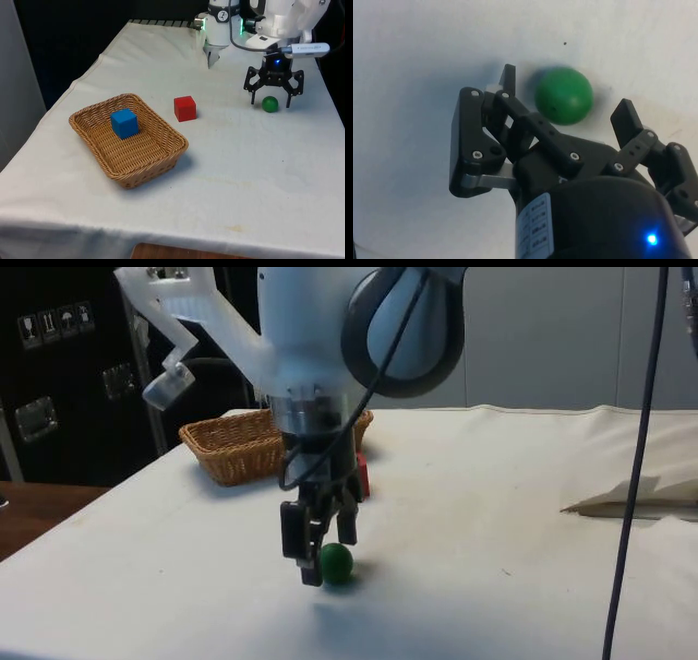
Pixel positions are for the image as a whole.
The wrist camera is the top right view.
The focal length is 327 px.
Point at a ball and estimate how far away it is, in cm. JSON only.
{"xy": [564, 96], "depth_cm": 23.3}
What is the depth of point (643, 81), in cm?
26.9
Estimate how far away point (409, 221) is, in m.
0.384
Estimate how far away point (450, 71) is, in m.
0.261
